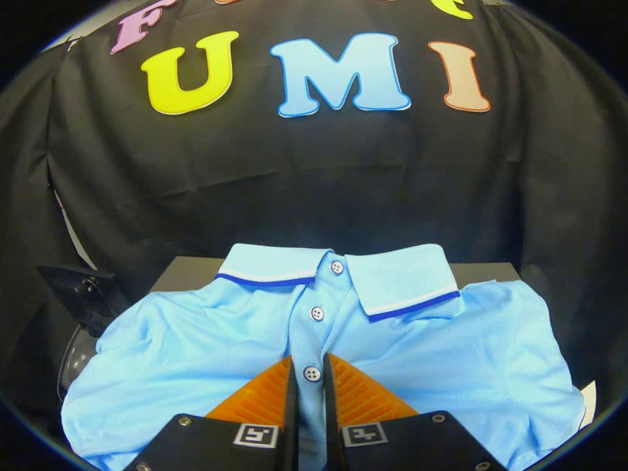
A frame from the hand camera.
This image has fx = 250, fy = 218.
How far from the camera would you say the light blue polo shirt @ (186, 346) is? It's roughly 137 mm from the lens.
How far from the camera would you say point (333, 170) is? It's roughly 669 mm from the lens.
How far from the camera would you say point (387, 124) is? It's roughly 573 mm from the lens.
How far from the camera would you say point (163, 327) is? It's roughly 149 mm from the lens.
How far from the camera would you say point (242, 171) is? It's roughly 684 mm from the lens.
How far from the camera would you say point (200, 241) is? It's roughly 787 mm from the lens.
